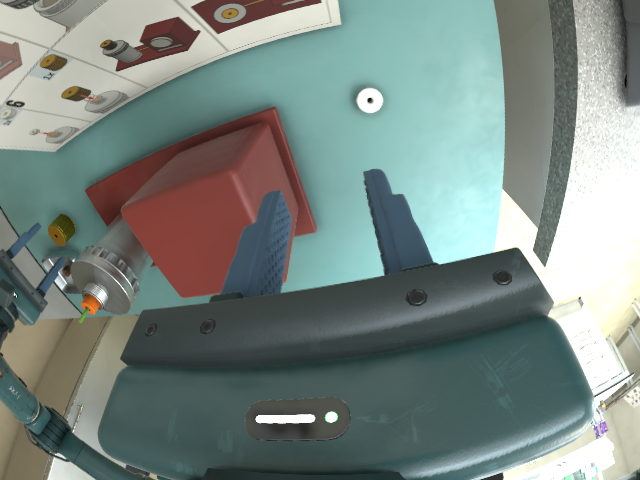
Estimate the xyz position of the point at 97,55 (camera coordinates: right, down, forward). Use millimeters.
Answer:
(-184, -153, 153)

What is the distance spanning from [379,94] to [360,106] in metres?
0.023

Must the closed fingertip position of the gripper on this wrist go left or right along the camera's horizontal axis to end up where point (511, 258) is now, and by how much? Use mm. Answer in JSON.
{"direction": "right", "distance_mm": 43}

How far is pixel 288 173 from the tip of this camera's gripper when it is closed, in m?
0.168

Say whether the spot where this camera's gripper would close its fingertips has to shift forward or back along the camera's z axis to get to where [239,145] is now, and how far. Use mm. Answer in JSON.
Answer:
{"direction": "forward", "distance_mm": 64}

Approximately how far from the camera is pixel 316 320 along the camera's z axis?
0.061 meters

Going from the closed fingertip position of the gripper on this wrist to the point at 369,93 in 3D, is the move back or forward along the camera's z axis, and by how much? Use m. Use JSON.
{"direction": "forward", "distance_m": 0.103}

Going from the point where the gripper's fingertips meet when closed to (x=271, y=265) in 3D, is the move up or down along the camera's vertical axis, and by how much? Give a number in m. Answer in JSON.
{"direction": "down", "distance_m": 0.033}

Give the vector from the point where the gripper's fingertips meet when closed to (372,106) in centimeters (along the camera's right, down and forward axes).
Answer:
(4.9, -10.9, 11.1)

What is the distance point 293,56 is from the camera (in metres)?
0.240

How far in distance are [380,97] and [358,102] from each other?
0.023m

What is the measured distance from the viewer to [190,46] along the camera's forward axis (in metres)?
0.197

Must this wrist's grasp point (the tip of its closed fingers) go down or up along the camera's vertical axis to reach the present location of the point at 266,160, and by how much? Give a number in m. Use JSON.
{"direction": "up", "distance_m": 0.046}

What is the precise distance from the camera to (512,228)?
1.374 metres

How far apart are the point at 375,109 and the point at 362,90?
0.077 ft

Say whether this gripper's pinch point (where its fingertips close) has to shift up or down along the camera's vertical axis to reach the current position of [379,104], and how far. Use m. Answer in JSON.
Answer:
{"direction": "up", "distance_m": 0.111}

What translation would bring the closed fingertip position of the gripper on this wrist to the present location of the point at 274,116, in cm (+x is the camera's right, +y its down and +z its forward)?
(-4.8, -10.0, 11.7)

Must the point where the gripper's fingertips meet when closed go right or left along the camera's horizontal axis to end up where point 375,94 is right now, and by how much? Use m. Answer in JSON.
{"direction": "right", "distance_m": 0.051}

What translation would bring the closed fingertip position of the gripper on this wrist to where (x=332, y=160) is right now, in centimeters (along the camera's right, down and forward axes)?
(1.1, -6.4, 15.8)

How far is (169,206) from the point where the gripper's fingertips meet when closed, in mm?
120
